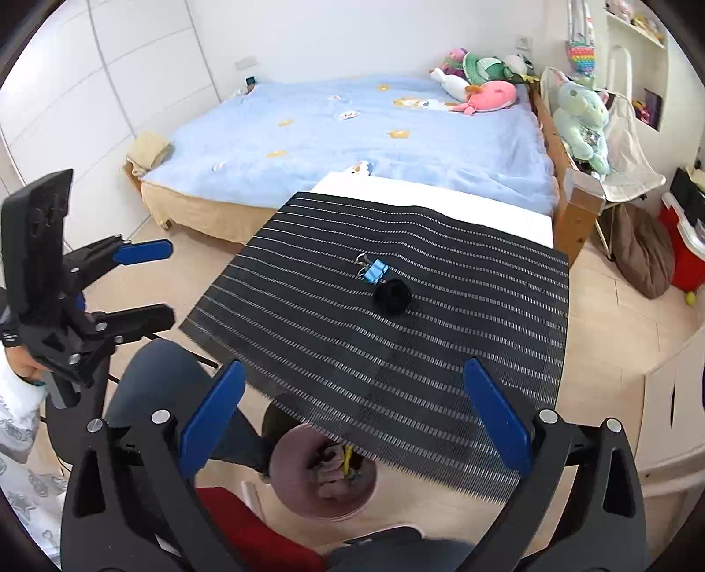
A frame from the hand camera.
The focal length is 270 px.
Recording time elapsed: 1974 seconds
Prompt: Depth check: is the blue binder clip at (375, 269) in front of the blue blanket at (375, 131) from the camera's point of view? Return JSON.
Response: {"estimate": true}

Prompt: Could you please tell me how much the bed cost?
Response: I can't tell the bed's price from this photo.

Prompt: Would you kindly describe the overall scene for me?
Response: This is a bedroom seen through a wide-angle lens, with gripper fingers reaching in from the bottom edge. A table with a mat and a couple of small items on it stands in front of a bed with plush toys. Someone is seated at the lower left, near another gripper device, and there is a bin on the floor beneath the table.

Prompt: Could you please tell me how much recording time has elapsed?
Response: The elapsed recording time is 1974 seconds.

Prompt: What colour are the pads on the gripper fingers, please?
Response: They are blue.

